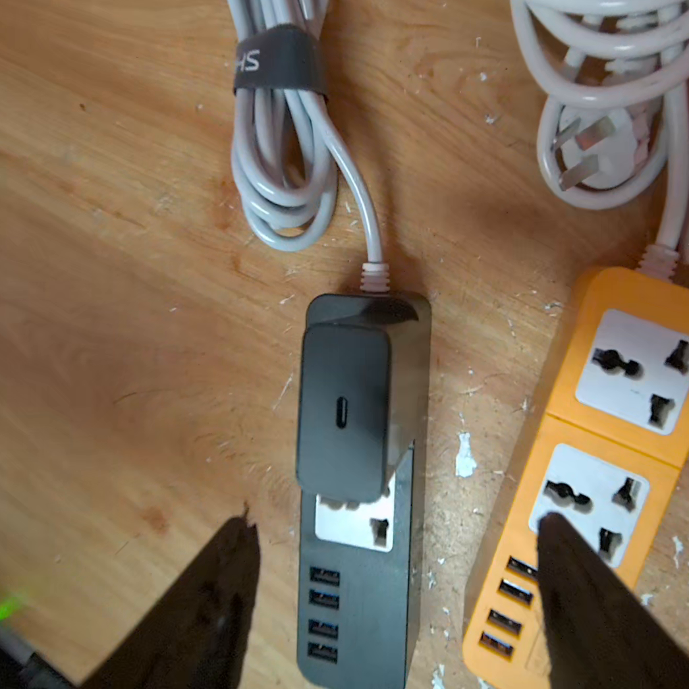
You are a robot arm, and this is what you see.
Is the gripper lined up with the black plug at pixel (342, 414) to within 40 mm? (Y/N) Y.
is it lined up with the black power strip at pixel (358, 612) within 49 mm or not
(Y/N) N.
With respect to the gripper, is the orange strip at pixel (651, 290) located on the left or on the right? Right.
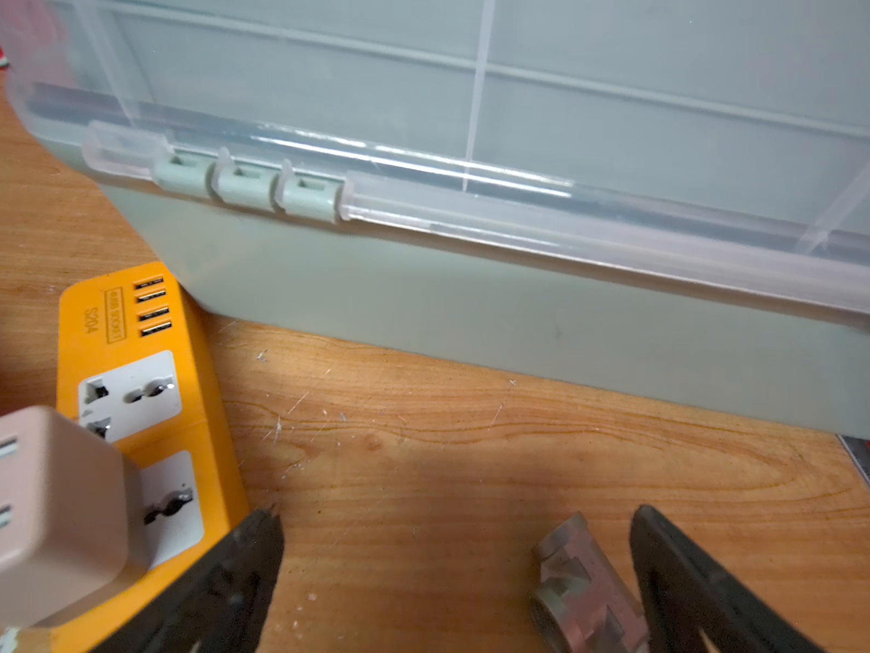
With respect to the gripper, is the beige plug at pixel (25, 509) located on the left or on the right? Left.
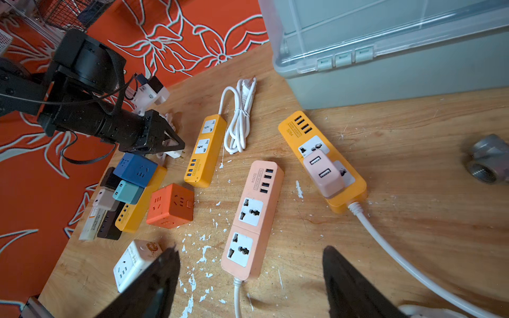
With respect to the gripper, is the pink USB adapter at pixel (324, 173) located on the left or on the right? Right.
